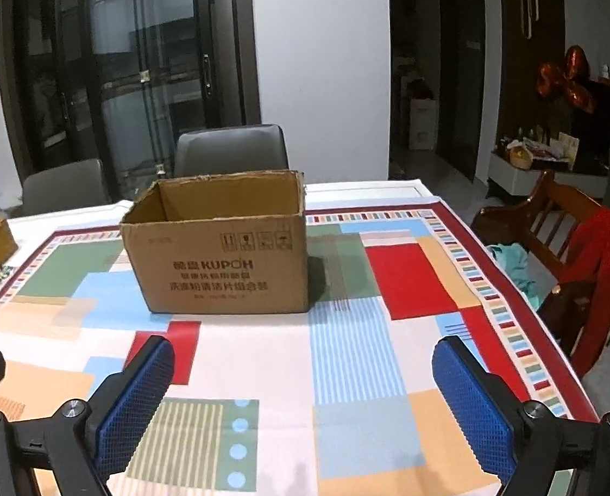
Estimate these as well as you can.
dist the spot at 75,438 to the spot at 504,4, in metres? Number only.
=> 2.79
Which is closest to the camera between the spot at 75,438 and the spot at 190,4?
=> spot at 75,438
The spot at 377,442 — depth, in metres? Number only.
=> 0.28
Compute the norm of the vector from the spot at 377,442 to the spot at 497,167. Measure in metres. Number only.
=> 2.49
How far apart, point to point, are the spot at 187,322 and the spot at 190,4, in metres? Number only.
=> 1.51
